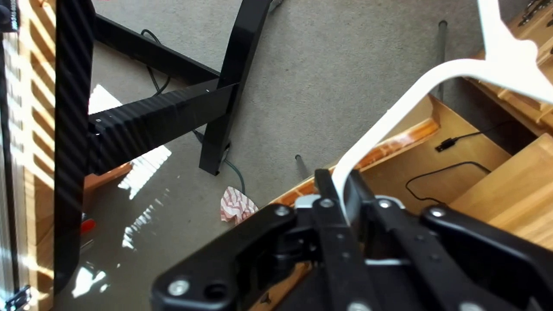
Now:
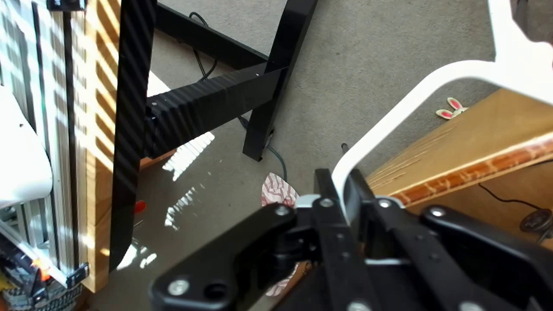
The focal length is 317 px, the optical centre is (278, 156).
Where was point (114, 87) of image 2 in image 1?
[51, 105]
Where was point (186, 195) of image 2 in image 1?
[144, 213]
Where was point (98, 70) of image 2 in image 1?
[33, 88]
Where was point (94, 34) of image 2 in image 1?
[28, 54]
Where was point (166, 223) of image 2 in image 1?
[124, 243]
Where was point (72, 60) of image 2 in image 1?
[5, 79]
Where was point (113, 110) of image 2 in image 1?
[51, 127]
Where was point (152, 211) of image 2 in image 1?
[108, 232]
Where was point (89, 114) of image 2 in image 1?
[25, 131]
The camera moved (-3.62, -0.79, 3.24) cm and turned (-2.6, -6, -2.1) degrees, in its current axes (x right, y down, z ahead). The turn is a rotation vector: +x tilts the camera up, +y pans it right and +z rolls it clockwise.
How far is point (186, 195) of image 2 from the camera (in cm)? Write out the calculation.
In image 1: (144, 213)
Lens distortion: small
Without the rotation = (144, 213) rotated by (2.6, 6, 2.1) degrees = (181, 192)
Disparity in x = 181 - 186 = -5 px, too small to triangulate
Estimated depth ≈ 153.5 cm
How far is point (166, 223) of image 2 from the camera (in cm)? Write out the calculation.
In image 1: (124, 243)
Lens distortion: small
Without the rotation = (124, 243) rotated by (2.6, 6, 2.1) degrees = (162, 220)
Disparity in x = 162 - 166 = -4 px, too small to triangulate
Estimated depth ≈ 169.2 cm
